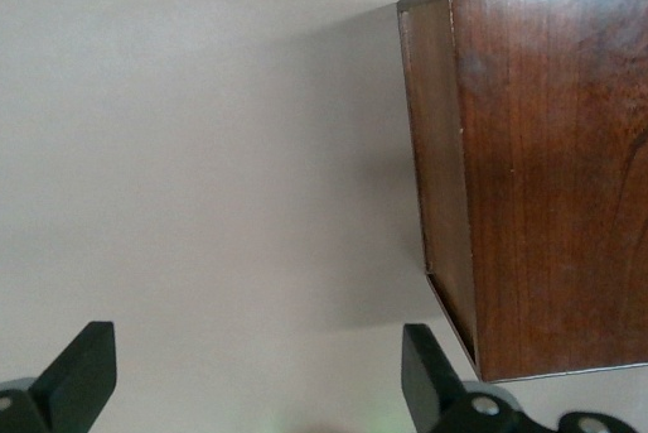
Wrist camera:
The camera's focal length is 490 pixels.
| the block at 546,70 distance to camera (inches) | 14.5 |
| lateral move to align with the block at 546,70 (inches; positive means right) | +8.1 |
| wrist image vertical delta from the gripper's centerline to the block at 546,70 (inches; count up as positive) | +4.5 |
